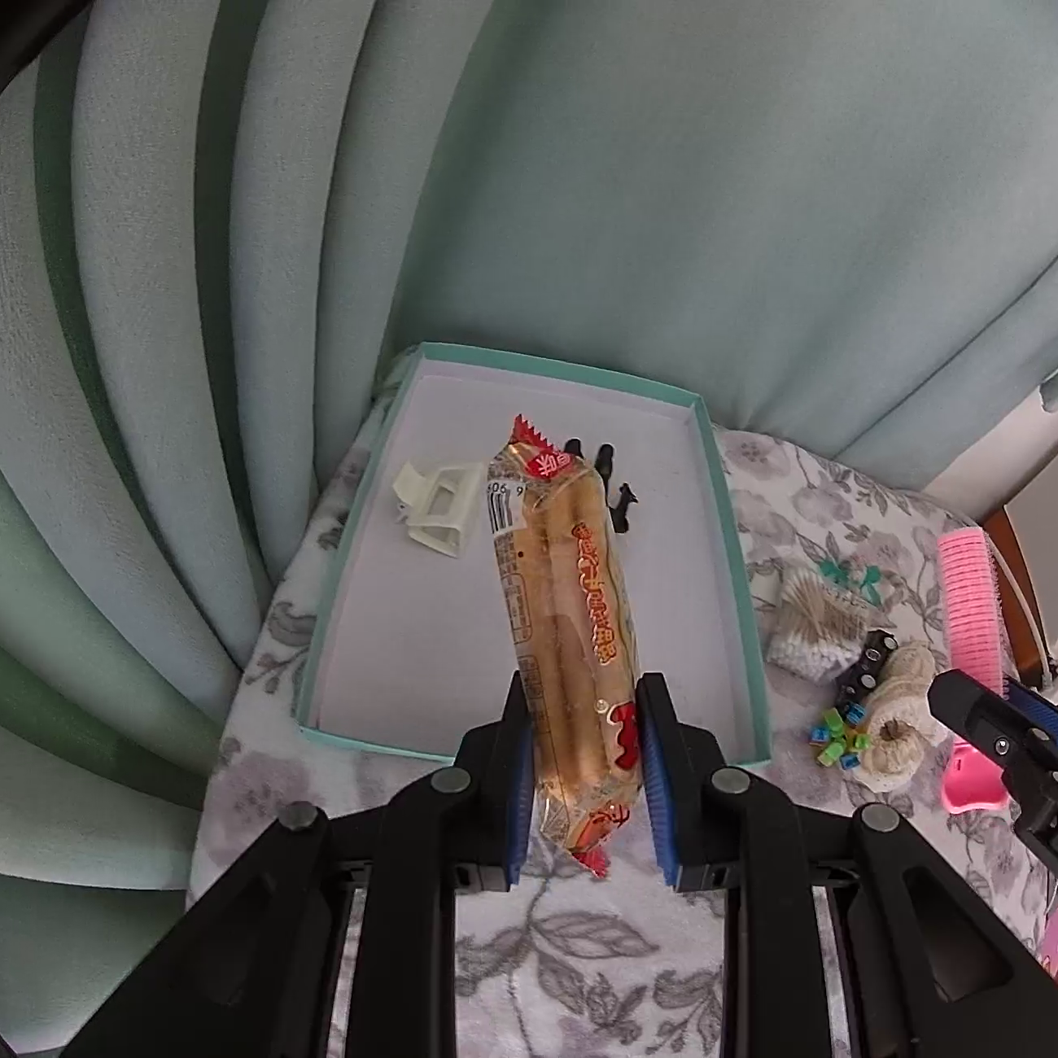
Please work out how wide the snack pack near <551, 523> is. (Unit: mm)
26 millimetres
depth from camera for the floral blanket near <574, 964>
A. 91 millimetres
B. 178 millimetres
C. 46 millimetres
B
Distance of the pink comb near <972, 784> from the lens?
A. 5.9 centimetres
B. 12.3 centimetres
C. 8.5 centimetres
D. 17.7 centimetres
B
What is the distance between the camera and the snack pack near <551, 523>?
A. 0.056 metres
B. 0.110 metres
B
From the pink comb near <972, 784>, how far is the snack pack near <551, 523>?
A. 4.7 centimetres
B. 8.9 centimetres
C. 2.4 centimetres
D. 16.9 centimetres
D
